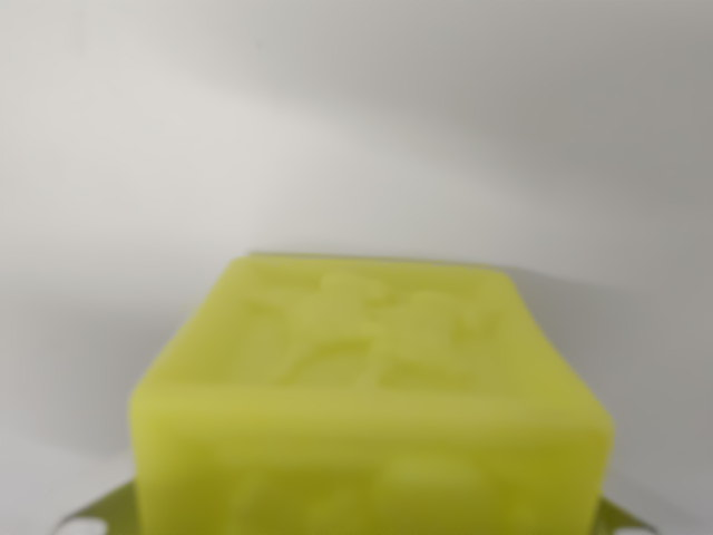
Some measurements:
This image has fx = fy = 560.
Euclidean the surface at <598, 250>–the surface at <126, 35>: 9.8 centimeters
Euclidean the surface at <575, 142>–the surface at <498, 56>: 2.2 centimeters
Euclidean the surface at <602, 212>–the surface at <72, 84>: 10.3 centimeters
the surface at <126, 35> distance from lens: 10.3 centimeters
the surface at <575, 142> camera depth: 10.7 centimeters
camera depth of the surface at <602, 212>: 11.1 centimeters
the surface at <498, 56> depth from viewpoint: 10.3 centimeters
